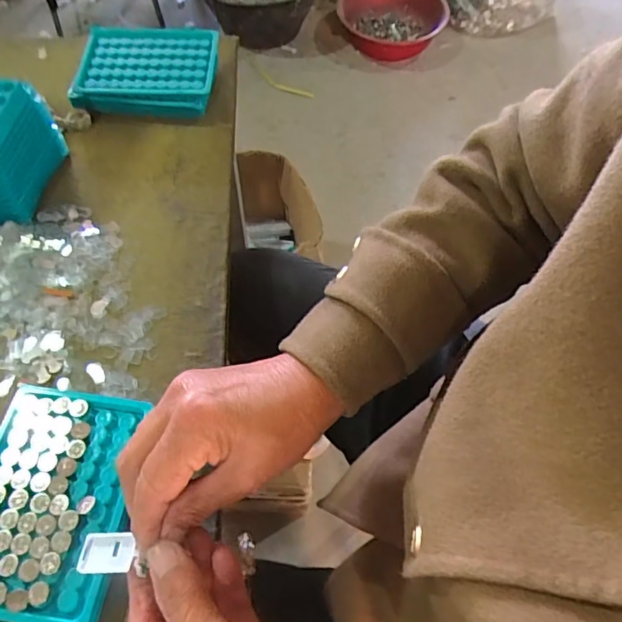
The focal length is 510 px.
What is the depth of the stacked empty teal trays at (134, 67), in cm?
50.3
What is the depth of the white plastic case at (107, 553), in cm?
26.7
